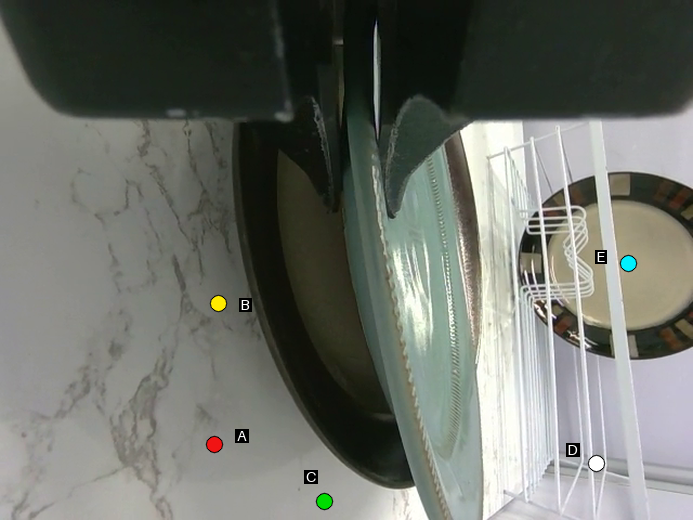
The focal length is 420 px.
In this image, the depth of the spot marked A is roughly 0.13 m.
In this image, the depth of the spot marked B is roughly 0.14 m.
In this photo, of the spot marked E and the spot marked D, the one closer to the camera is the spot marked E.
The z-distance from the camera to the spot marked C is 0.17 m.
